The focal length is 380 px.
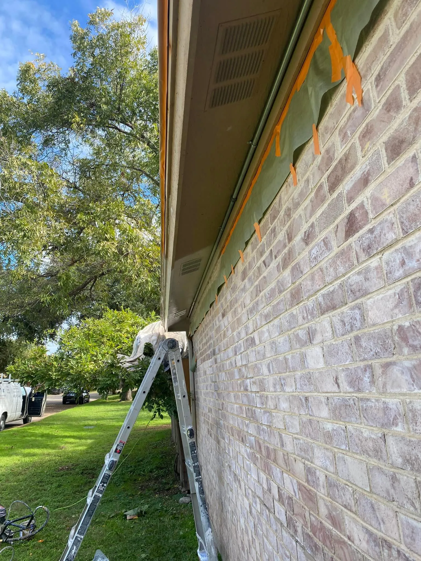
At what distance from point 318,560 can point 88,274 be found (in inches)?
557

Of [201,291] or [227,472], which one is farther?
[201,291]

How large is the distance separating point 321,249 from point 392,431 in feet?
2.04

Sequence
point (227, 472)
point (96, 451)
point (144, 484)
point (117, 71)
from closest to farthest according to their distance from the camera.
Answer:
point (227, 472)
point (144, 484)
point (96, 451)
point (117, 71)

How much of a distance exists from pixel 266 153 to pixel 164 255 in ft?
6.58

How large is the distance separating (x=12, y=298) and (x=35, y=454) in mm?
6186

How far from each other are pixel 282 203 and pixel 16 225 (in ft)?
38.9

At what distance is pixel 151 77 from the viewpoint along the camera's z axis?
525 inches

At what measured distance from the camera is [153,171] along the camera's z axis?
13.6 m

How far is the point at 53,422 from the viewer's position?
59.3 feet

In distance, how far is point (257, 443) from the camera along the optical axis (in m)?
2.38

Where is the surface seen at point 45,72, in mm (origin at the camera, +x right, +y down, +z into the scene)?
(-6366, -8041, 14883)

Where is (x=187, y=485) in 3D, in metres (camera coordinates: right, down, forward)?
(-0.42, 3.78, 7.09)

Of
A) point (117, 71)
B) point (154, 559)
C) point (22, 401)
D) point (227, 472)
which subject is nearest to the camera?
point (227, 472)

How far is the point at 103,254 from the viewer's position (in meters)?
12.2

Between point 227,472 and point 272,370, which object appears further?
point 227,472

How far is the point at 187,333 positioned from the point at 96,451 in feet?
20.7

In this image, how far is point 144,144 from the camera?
14.1 m

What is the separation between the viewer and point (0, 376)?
1477 cm

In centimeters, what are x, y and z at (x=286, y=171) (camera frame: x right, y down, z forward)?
(32, -47, 165)

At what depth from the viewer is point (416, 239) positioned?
0.88m

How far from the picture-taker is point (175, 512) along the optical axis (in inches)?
241

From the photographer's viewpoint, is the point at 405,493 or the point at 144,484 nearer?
the point at 405,493
